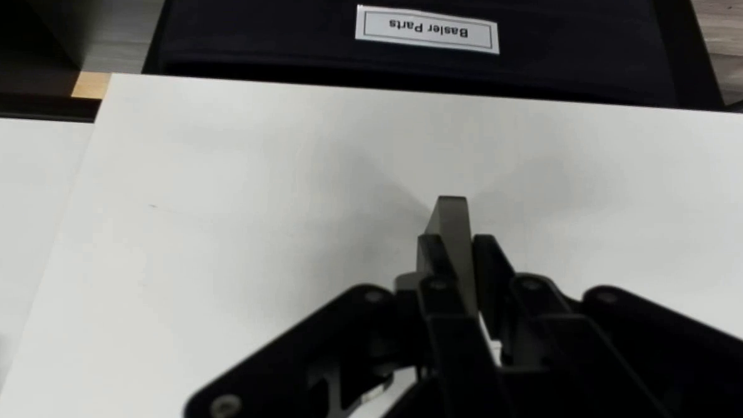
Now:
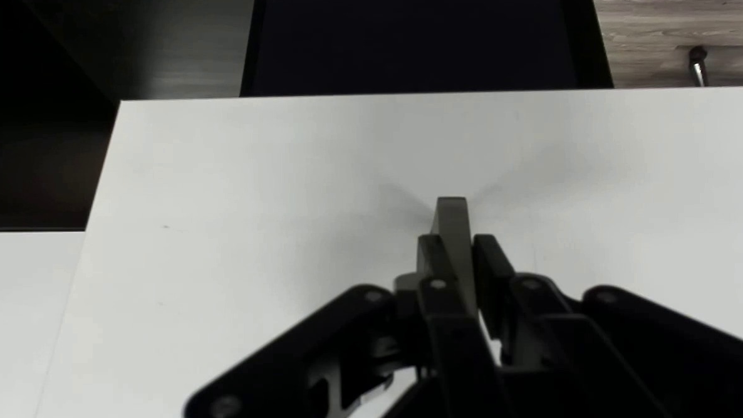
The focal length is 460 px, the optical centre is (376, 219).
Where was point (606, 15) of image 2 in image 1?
hidden
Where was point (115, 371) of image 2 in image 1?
out of view
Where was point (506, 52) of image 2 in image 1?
out of view
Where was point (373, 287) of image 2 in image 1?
on the gripper
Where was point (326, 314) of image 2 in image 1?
on the gripper
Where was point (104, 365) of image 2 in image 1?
out of view
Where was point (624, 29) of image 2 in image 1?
hidden
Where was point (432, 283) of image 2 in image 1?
on the gripper
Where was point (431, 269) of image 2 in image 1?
on the gripper
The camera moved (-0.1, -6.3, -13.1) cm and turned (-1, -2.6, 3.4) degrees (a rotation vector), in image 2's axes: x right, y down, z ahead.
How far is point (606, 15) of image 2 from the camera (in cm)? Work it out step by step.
In image 1: hidden, so can't triangulate
Estimated depth ≈ 179.2 cm
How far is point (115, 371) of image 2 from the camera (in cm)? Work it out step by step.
In image 1: out of view, so can't triangulate
Estimated depth ≈ 18.4 cm
